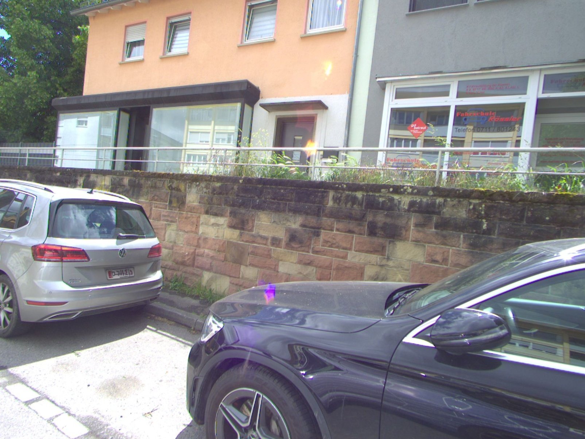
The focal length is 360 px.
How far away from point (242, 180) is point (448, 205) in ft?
9.13

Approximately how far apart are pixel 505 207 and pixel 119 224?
4.19 metres

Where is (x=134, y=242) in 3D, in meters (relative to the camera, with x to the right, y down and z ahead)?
(-1.86, 0.26, 4.16)

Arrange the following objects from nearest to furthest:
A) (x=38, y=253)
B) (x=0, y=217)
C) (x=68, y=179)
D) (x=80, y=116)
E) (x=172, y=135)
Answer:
(x=38, y=253) → (x=0, y=217) → (x=68, y=179) → (x=172, y=135) → (x=80, y=116)

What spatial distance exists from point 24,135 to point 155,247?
1527cm

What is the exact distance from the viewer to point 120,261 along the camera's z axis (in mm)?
3916

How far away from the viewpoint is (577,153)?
363cm

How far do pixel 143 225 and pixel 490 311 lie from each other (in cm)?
385

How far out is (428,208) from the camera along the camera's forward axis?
4.06m

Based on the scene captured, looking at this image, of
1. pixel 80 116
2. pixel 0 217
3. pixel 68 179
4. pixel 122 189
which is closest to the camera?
pixel 0 217

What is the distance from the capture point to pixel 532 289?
5.01 feet

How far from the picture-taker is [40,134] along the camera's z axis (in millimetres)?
15339

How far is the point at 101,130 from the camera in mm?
12117

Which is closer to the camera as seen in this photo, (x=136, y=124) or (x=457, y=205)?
(x=457, y=205)

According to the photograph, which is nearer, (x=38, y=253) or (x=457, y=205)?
(x=38, y=253)

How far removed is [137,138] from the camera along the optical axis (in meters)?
12.2

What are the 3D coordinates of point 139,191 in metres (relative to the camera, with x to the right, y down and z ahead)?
(-2.76, -0.49, 6.38)

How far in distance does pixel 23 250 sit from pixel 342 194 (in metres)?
3.49

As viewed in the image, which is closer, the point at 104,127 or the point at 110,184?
the point at 110,184

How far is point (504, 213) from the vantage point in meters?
3.71

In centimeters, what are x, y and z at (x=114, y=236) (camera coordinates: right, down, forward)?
(-203, 19, 403)

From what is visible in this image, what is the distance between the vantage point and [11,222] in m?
3.65

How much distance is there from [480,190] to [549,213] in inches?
26.0
